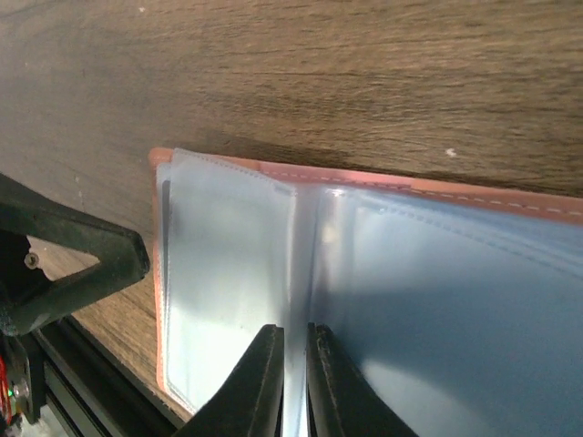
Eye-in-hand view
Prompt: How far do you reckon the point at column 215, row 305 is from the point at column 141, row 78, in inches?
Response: 3.8 inches

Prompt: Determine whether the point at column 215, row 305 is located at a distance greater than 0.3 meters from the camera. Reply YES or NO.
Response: NO

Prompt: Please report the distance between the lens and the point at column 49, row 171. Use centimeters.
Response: 22.1 centimeters

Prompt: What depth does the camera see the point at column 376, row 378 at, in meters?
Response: 0.087 meters

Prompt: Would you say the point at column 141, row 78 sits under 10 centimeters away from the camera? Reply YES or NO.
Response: NO

